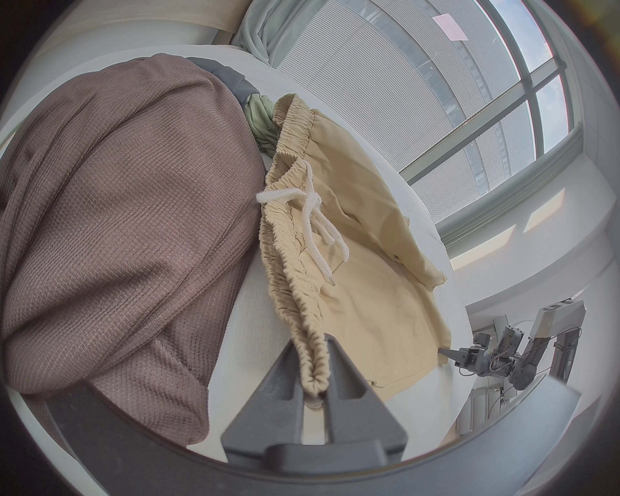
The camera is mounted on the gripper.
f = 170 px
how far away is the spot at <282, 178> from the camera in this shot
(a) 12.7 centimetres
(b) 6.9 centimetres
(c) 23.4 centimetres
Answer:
a
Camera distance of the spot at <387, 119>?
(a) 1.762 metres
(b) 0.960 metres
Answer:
b
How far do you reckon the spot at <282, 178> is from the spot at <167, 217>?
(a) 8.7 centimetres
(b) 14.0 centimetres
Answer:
a
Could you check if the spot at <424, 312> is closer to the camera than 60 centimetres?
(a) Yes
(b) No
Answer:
a
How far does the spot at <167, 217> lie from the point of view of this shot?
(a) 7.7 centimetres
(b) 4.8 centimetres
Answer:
a
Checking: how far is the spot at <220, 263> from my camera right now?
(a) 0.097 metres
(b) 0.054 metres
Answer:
a
